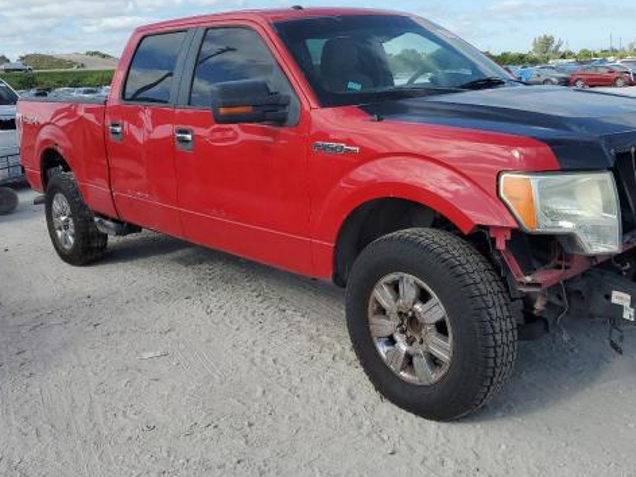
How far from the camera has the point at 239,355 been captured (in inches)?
171

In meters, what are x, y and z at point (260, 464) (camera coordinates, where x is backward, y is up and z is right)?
(-3.19, -0.96, -0.24)

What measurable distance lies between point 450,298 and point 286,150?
1.33 meters

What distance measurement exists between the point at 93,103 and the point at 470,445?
4099 mm

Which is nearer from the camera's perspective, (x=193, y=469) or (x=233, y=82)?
(x=193, y=469)

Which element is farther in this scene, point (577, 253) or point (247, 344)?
point (247, 344)

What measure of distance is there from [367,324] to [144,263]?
10.8 feet

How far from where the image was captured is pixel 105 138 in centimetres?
563

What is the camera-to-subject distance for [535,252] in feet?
11.0

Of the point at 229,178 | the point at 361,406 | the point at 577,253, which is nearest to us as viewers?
the point at 577,253

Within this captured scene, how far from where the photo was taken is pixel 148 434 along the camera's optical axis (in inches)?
137

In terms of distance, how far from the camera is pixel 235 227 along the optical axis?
14.9 feet

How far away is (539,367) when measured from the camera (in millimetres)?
3992

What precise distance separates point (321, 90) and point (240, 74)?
0.72 m

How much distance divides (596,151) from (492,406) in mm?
1349

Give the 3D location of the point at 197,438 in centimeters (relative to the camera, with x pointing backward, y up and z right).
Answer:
(-342, -91, -55)

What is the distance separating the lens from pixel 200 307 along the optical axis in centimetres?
520

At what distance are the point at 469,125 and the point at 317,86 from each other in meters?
1.02

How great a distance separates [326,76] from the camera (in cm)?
408

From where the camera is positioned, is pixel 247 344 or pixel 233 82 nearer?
pixel 233 82

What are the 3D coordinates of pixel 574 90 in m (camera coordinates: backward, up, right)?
(-4.10, 0.84, 1.47)

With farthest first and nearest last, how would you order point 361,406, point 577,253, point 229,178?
1. point 229,178
2. point 361,406
3. point 577,253

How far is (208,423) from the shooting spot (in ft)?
11.7
